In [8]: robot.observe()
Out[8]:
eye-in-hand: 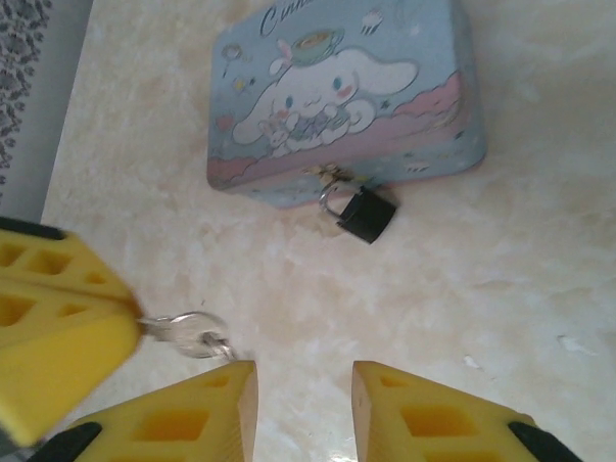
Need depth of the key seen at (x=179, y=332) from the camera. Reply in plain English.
From the viewpoint of this photo, the key seen at (x=179, y=332) is 4 inches away.
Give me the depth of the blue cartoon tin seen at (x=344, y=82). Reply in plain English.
In this image, the depth of the blue cartoon tin seen at (x=344, y=82) is roughly 9 inches.
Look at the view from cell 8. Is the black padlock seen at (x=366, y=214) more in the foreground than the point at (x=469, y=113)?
no
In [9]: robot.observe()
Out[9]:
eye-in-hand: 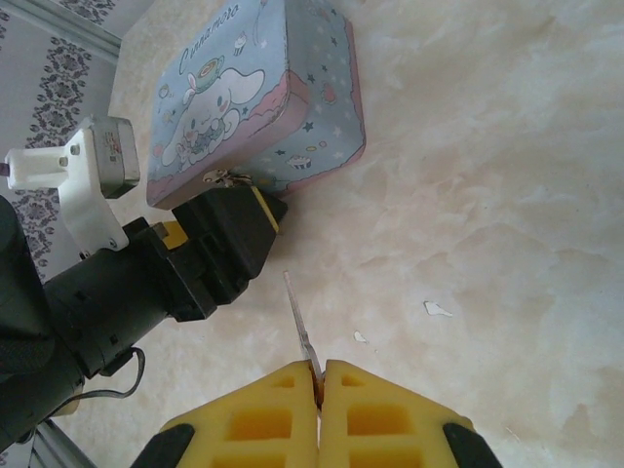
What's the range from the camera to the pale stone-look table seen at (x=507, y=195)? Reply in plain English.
The distance between the lens and the pale stone-look table seen at (x=507, y=195) is 7 inches.
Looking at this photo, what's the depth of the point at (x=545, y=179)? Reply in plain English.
In this image, the depth of the point at (x=545, y=179) is roughly 7 inches.
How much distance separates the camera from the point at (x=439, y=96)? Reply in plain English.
Along the camera's viewing axis, the point at (x=439, y=96) is 9 inches out.
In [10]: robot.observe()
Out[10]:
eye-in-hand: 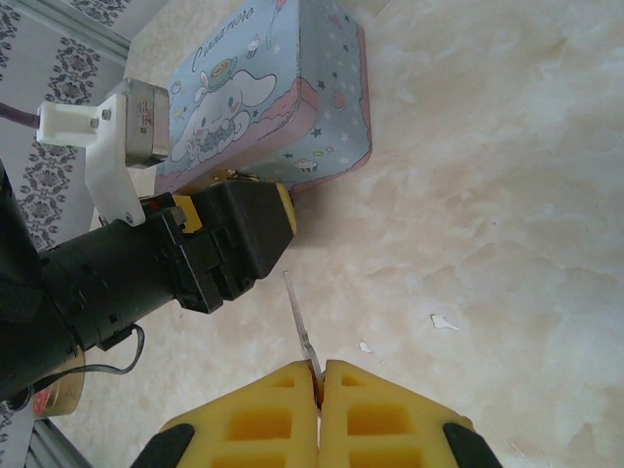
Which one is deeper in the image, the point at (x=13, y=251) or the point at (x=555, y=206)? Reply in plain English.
Between the point at (x=555, y=206) and the point at (x=13, y=251), the object deeper in the scene is the point at (x=555, y=206).
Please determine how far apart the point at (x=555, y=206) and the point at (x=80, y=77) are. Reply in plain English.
Taking depth into account, the point at (x=555, y=206) and the point at (x=80, y=77) are 33 inches apart.
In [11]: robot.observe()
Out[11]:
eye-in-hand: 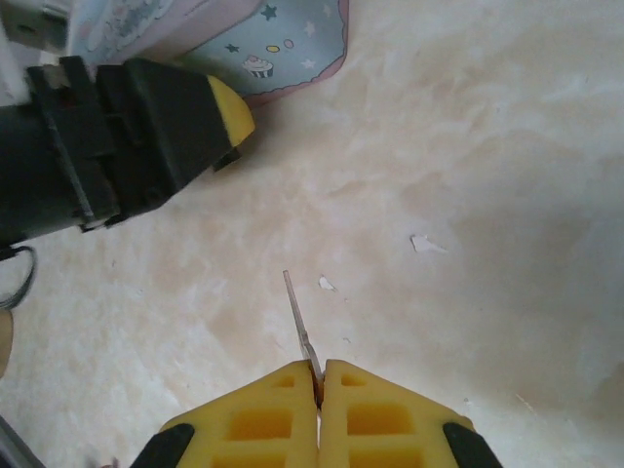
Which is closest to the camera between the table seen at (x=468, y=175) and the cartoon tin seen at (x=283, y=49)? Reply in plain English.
Between the table seen at (x=468, y=175) and the cartoon tin seen at (x=283, y=49), the lens is nearest to the table.
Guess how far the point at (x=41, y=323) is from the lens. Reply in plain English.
The depth at the point at (x=41, y=323) is 17 inches.
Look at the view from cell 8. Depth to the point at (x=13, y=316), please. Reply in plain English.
The depth at the point at (x=13, y=316) is 4 inches.
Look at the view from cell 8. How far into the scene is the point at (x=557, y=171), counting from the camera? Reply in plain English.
The point at (x=557, y=171) lies at roughly 9 inches from the camera.
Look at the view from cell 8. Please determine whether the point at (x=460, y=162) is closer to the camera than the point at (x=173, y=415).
no
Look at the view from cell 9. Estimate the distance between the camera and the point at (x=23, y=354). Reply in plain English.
The camera's distance to the point at (x=23, y=354) comes out to 6 inches.
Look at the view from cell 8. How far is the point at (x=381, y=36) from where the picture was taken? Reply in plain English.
The distance from the camera to the point at (x=381, y=36) is 9 inches.
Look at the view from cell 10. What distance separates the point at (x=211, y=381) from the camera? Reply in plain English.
Judging by eye, the point at (x=211, y=381) is 13 inches from the camera.
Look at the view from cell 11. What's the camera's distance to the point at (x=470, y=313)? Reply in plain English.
Judging by eye, the point at (x=470, y=313) is 6 inches from the camera.
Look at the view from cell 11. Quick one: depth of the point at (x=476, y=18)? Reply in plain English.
Measured from the camera, the point at (x=476, y=18) is 6 inches away.
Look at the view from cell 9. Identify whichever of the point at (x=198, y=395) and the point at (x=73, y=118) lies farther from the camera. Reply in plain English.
When the point at (x=198, y=395) and the point at (x=73, y=118) are compared by camera distance, the farther is the point at (x=73, y=118).
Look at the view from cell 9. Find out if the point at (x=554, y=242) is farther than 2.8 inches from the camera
yes
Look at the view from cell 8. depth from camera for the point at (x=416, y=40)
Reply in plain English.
Looking through the camera, the point at (x=416, y=40) is about 8 inches away.
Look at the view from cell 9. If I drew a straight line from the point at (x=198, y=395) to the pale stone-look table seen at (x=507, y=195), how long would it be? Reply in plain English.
Measured point to point, the point at (x=198, y=395) and the pale stone-look table seen at (x=507, y=195) are 12 inches apart.
